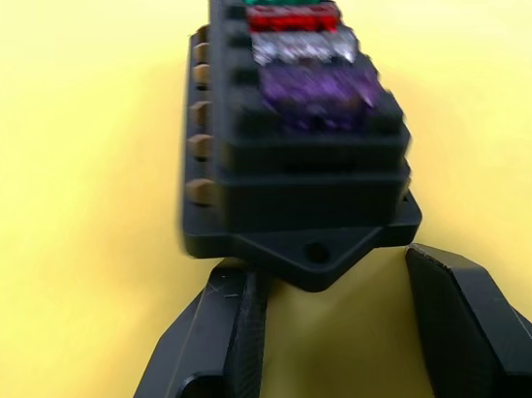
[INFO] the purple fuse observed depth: 7 centimetres
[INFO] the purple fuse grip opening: 2 centimetres
